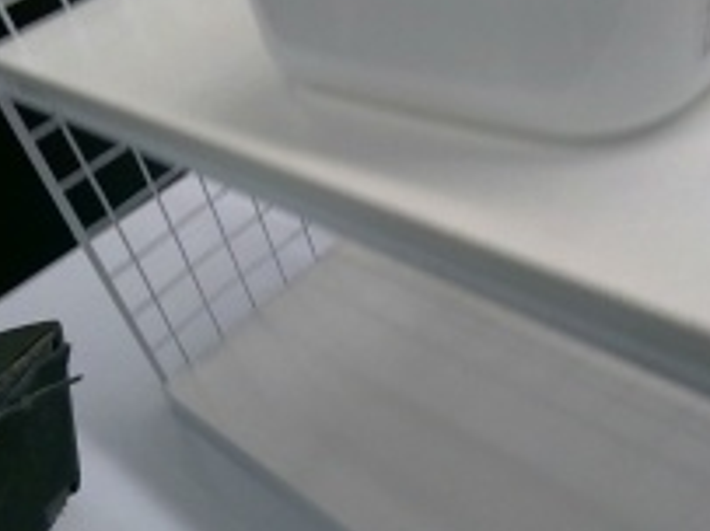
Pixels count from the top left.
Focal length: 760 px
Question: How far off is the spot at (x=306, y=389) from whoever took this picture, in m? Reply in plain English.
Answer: It's roughly 0.376 m from the lens.

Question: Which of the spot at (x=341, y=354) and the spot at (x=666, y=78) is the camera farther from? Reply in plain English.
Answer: The spot at (x=341, y=354) is farther.

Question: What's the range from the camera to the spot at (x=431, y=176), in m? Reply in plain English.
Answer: The spot at (x=431, y=176) sits about 0.158 m away.

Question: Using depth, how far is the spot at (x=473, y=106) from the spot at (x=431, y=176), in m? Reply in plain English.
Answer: Roughly 0.017 m in a straight line.

